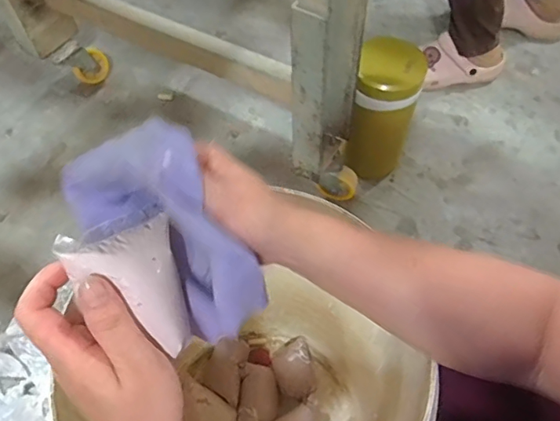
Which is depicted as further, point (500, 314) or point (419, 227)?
point (419, 227)

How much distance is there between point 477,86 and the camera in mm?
1060

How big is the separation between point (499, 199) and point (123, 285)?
0.785m

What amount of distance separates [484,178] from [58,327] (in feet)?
2.741

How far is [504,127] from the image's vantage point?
1.001m

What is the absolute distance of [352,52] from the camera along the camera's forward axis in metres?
0.704

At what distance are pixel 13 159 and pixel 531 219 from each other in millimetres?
964

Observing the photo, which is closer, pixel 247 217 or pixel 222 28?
pixel 247 217

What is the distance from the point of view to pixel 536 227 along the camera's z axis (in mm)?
869

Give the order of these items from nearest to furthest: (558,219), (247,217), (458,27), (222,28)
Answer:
(247,217) → (558,219) → (458,27) → (222,28)

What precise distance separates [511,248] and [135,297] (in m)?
0.754

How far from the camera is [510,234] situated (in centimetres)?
87.2

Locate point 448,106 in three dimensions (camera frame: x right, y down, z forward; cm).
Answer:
(34.9, -21.6, 103.9)

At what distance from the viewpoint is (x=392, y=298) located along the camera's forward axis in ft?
1.119

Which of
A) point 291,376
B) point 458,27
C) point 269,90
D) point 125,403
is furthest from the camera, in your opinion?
point 458,27

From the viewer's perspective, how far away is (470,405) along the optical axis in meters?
0.433

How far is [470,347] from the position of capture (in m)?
0.340

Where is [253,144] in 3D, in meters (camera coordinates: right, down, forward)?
(-0.052, -0.130, 0.985)

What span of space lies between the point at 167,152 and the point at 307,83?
427mm

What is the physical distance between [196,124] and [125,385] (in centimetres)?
78.6

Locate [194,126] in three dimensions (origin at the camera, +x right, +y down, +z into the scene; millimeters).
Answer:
(-171, -168, 1008)

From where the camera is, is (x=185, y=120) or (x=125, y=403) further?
(x=185, y=120)

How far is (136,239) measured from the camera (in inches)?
11.64
